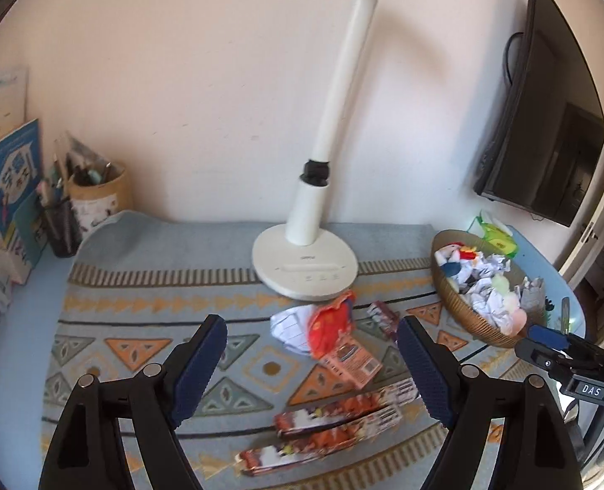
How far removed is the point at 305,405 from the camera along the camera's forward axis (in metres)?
0.220

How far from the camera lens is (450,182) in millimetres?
500

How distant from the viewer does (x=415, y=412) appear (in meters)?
0.223

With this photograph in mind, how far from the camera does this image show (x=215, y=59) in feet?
0.858

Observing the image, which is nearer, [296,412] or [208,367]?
[208,367]

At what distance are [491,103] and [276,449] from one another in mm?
686

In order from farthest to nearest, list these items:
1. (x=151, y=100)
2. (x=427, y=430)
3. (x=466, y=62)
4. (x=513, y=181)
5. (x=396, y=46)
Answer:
(x=513, y=181), (x=466, y=62), (x=396, y=46), (x=151, y=100), (x=427, y=430)

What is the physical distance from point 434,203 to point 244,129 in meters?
0.439

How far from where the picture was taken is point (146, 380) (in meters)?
0.062

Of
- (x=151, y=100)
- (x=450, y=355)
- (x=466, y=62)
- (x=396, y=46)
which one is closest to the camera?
(x=450, y=355)

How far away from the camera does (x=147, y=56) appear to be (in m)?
0.226

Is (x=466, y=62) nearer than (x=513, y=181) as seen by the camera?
Yes

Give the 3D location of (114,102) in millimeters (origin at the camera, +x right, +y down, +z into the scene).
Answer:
(-266, -202, 248)

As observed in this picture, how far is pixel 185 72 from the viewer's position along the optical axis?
0.260 metres

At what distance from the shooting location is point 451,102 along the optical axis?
0.372 meters

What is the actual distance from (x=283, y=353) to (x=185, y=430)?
5.37 inches

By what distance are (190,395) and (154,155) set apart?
36.0cm

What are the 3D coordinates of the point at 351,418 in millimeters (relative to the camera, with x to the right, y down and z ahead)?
(47, 167, 203)

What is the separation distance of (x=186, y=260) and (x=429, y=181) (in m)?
0.484

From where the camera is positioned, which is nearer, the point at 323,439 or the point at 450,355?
the point at 450,355

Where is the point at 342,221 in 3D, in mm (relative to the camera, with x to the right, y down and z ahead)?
(79, -47, 496)

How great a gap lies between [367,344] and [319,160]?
24.3 centimetres

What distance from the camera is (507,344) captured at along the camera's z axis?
251mm
